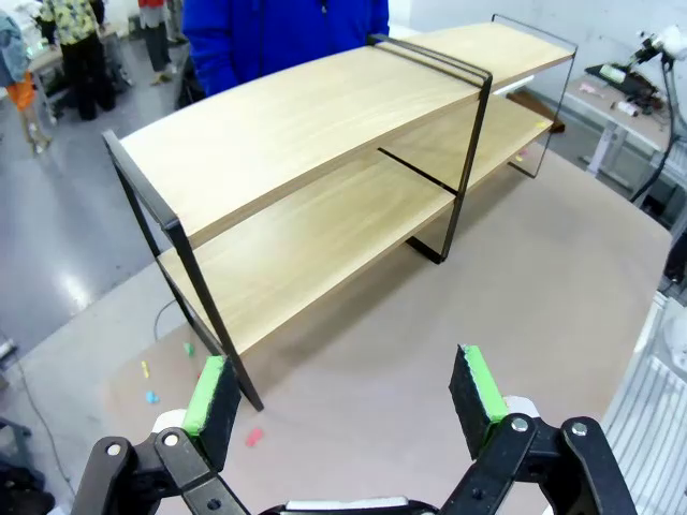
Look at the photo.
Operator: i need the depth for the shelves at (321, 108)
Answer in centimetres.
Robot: 38.6 centimetres
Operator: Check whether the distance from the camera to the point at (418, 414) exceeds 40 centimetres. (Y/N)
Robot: Y
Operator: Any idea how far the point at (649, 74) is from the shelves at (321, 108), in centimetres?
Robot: 303.9 centimetres
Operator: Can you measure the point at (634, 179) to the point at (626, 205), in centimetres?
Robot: 197.4 centimetres
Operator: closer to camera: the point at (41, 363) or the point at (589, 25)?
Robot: The point at (41, 363)
